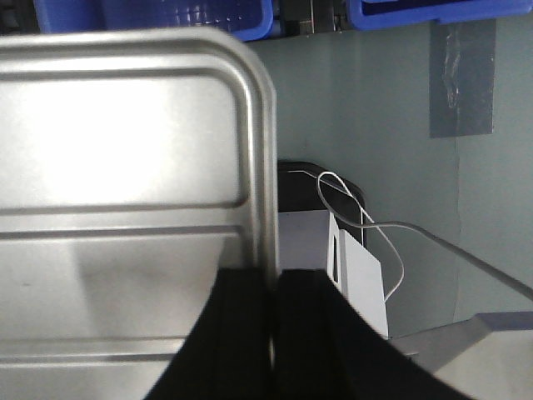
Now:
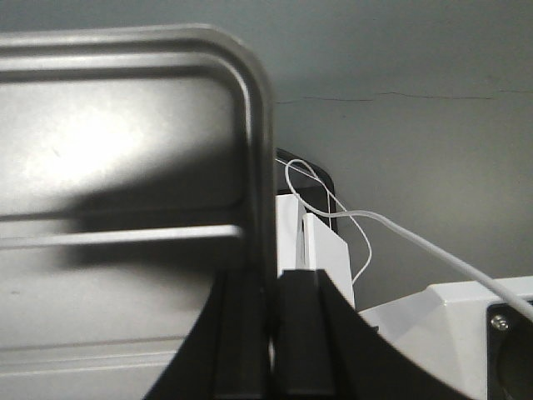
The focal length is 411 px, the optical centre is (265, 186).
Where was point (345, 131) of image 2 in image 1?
[384, 147]
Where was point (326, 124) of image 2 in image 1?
[365, 139]
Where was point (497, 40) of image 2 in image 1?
out of view
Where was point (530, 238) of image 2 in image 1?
out of view
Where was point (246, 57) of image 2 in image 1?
moved
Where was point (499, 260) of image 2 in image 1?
out of view
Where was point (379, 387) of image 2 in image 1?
on the gripper
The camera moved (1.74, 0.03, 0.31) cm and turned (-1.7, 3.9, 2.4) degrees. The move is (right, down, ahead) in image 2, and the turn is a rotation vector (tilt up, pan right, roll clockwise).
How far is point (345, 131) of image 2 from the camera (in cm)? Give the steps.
Same point in image 1: (384, 147)
Lens distortion: small
Corrected for the turn = (384, 147) rotated by (1.7, -3.9, -2.4) degrees = (353, 131)
Shift in x = 353 - 345 = 8 px, too small to triangulate
Estimated depth ≈ 95.0 cm
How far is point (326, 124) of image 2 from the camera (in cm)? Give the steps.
Same point in image 1: (365, 139)
Lens distortion: small
Corrected for the turn = (365, 139) rotated by (1.7, -3.9, -2.4) degrees = (334, 124)
Shift in x = 334 - 326 = 8 px, too small to triangulate
Estimated depth ≈ 95.4 cm
